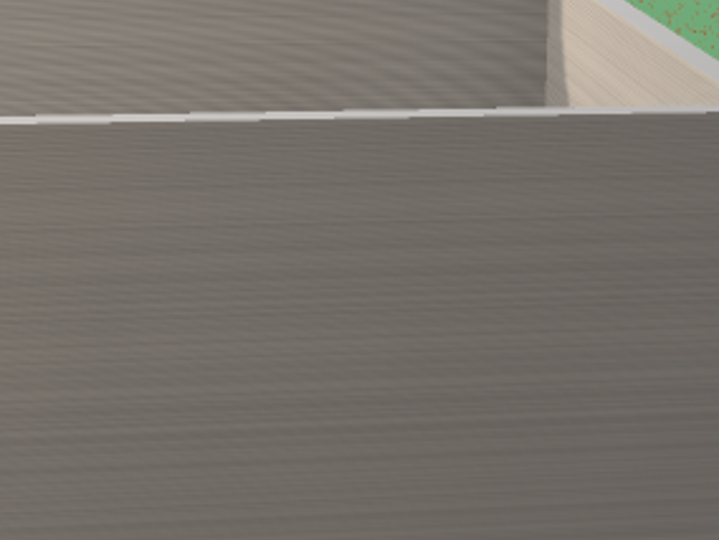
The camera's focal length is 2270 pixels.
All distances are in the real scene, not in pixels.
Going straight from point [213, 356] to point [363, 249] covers 5.1 centimeters.
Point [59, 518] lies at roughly 64.6 centimeters from the camera.
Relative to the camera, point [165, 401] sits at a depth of 64.1 centimeters.
